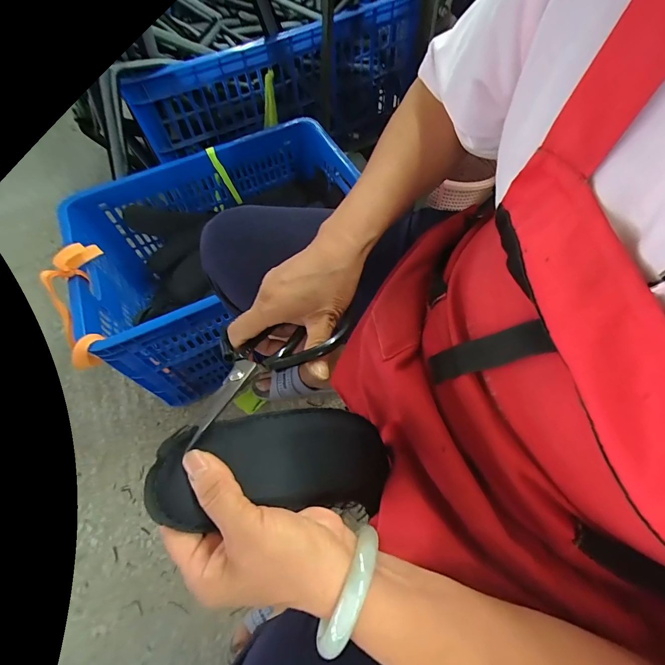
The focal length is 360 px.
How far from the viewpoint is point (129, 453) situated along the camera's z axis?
2.480 feet

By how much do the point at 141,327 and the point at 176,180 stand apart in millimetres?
397

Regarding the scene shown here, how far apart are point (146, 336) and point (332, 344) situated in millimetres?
425

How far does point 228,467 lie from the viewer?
22.2 cm

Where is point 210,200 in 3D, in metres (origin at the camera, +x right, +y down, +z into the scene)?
(-0.291, -0.317, 0.850)

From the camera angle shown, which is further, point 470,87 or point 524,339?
point 470,87

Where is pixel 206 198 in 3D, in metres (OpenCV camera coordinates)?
(-0.300, -0.318, 0.844)

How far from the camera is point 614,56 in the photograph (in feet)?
0.540

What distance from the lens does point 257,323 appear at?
29.4 cm

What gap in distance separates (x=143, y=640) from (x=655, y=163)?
3.004 feet

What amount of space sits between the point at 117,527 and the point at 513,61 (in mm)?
921

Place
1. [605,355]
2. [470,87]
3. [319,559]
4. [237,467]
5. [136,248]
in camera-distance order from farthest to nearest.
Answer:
1. [136,248]
2. [470,87]
3. [237,467]
4. [319,559]
5. [605,355]

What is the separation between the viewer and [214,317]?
0.641 m

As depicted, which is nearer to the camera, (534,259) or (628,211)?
(628,211)

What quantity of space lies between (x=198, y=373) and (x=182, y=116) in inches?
23.69

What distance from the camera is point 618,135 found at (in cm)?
16.8

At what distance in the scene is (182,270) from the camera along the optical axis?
0.721 m

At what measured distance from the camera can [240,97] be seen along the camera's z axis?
858 millimetres

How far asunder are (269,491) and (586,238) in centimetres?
23.0

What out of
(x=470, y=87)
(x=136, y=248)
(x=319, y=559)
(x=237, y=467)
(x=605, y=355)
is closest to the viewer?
(x=605, y=355)

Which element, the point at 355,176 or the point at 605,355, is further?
the point at 355,176

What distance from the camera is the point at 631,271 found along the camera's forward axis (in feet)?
0.545

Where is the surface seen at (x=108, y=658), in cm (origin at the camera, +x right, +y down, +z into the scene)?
(-38.5, 56.0, 61.0)
